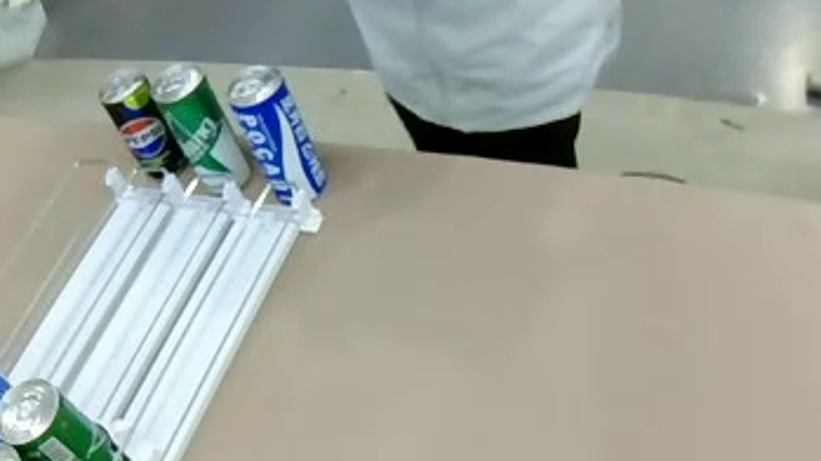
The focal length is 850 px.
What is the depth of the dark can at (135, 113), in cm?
85.0
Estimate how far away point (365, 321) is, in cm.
68.9
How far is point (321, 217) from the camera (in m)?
0.773
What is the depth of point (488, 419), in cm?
60.6
